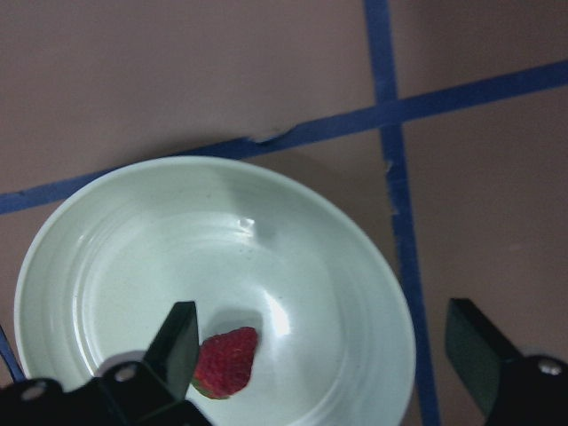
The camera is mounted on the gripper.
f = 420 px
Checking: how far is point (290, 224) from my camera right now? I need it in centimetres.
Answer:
approx. 18.8 cm
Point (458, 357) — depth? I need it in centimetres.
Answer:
approx. 13.4 cm
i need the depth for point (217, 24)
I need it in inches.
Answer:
approx. 7.0 in
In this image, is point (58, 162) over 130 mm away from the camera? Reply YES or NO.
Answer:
YES
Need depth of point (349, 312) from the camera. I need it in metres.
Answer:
approx. 0.200 m
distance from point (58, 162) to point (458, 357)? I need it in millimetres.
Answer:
approx. 197 mm
